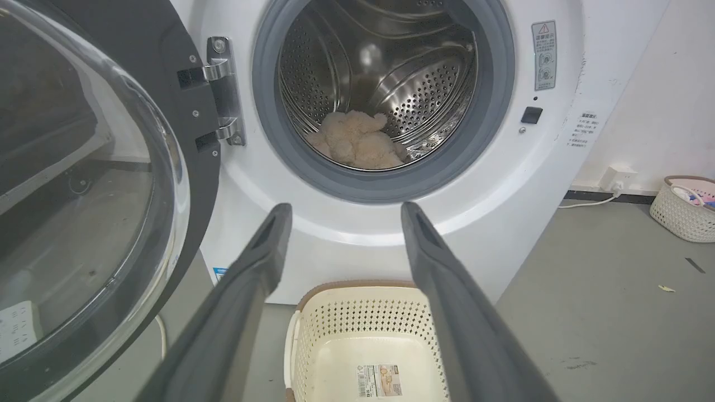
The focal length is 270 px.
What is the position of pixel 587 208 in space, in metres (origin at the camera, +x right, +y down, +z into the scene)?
(0.900, 0.057, 1.012)

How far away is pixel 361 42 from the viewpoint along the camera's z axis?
0.662m

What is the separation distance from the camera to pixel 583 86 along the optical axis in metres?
0.321

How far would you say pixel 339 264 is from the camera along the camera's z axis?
0.515 m

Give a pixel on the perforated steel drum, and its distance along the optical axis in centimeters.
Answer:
(425, 95), 72.3 centimeters

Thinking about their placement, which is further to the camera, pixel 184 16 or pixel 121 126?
pixel 184 16

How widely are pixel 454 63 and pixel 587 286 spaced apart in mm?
707

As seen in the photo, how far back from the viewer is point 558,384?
0.511m

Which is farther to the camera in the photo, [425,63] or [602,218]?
[602,218]

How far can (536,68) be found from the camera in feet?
1.083

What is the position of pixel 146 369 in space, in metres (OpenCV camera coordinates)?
(-0.390, 0.334, 0.499)

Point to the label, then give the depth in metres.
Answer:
(378,381), 0.510 metres

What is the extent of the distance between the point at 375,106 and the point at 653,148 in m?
1.061

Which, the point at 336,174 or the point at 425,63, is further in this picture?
the point at 425,63

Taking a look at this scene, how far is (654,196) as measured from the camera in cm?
104.2

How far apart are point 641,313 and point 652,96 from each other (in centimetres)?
69.5

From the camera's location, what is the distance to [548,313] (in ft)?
2.144

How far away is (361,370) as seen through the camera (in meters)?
0.523

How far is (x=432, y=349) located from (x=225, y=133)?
0.548 metres
